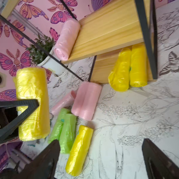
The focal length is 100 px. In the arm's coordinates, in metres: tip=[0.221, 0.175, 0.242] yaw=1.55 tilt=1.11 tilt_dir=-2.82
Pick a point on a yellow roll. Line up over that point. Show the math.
Yellow roll: at (79, 148)
Spot straight below the gripper: (151, 150)
Gap right in the picture ≈ -0.207 m
Gap up in the picture ≈ 0.005 m
Picture right, in the arm's axes = (cos(yaw), sin(yaw)) = (cos(1.55), sin(1.55)) = (0.021, 1.000)
Picture up, in the arm's axes = (-sin(yaw), cos(yaw)) = (-1.000, 0.021)
Move = gap right × picture right + gap up × picture up = -0.207 × (0.021, 1.000) + 0.005 × (-1.000, 0.021) = (-0.009, -0.207) m
Target = tip + move = (0.221, 0.175) + (-0.009, -0.207) = (0.212, -0.032) m
Length of the move = √((-0.009)² + (-0.207)²) = 0.207 m
Lined up already (within 0.02 m)? 0.207 ≥ 0.02, so no
